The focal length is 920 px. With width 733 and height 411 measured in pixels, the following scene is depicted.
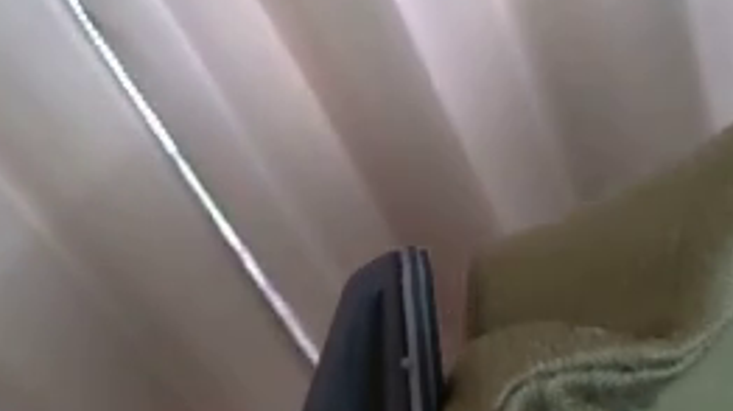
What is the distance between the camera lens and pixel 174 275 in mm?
732

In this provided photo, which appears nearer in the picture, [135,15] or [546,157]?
[135,15]

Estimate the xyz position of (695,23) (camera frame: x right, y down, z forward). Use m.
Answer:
(0.255, -0.140, 0.736)

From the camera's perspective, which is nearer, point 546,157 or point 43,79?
point 43,79

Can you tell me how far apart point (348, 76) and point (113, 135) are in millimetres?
175

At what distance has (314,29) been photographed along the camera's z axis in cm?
67.6

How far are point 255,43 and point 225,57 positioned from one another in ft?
0.134

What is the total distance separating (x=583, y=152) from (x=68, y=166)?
40.7 cm

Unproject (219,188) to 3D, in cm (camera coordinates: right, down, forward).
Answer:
(-10.6, -1.1, 67.2)

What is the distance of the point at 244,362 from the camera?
79.6cm

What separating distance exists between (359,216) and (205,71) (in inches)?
8.13

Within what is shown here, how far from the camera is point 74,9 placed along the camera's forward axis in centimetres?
58.3

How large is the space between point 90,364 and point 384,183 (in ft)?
0.953

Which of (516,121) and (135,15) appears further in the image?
(516,121)

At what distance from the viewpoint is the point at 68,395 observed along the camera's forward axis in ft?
2.502

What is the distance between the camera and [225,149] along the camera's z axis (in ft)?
2.121

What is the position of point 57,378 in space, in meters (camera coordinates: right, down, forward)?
(-0.257, 0.144, 0.753)

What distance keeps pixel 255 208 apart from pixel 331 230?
73 millimetres

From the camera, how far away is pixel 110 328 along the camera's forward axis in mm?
772

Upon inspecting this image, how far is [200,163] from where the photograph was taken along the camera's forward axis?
65.7cm

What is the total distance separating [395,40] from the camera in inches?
26.10
